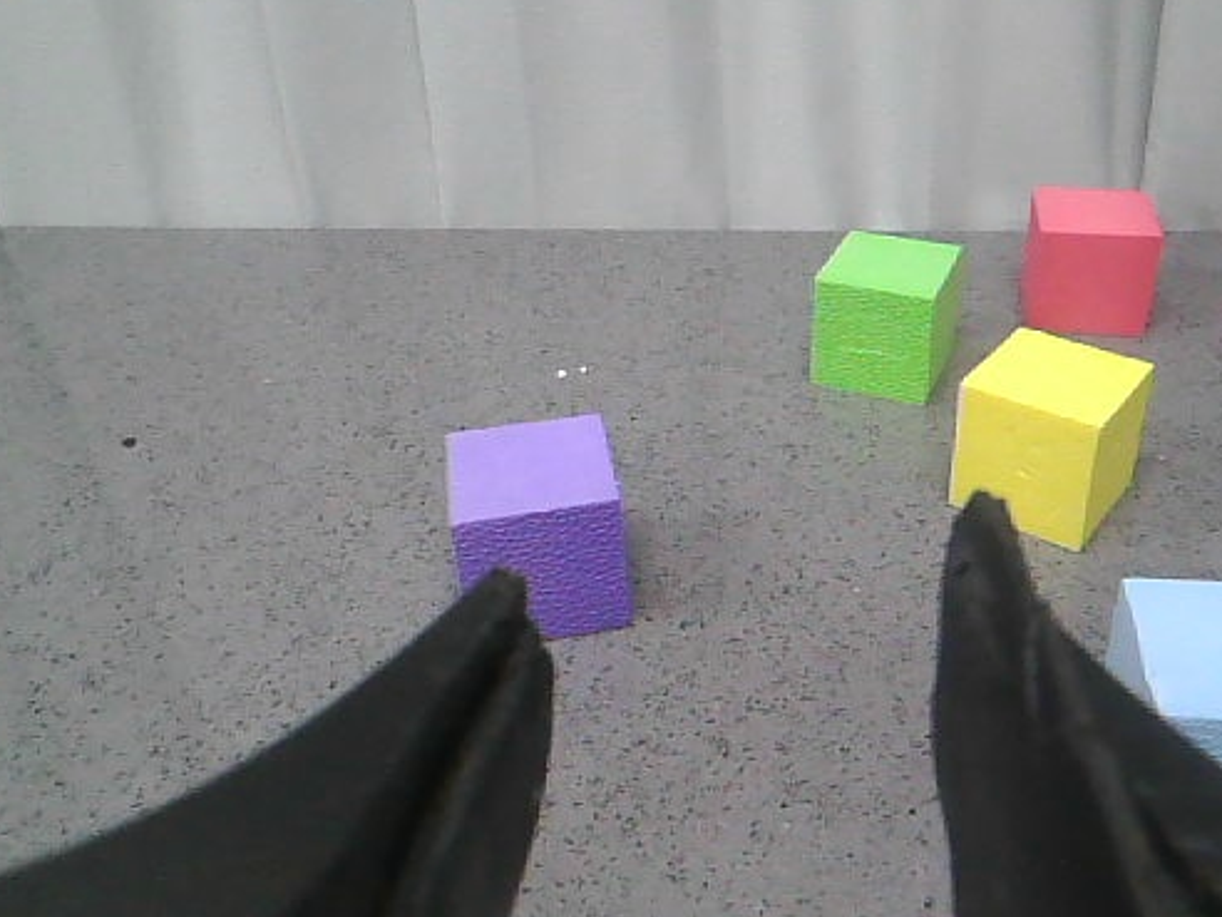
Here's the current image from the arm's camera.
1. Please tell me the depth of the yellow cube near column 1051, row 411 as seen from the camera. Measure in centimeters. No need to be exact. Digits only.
48
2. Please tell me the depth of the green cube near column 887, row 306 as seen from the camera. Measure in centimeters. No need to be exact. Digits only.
58
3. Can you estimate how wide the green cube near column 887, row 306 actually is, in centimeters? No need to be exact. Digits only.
7
